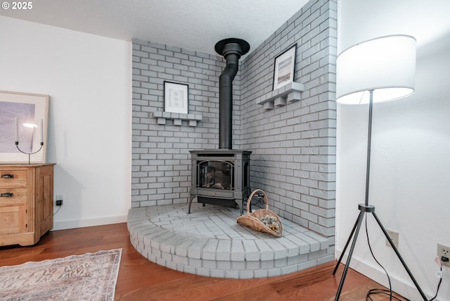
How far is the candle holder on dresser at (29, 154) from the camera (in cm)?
223.8
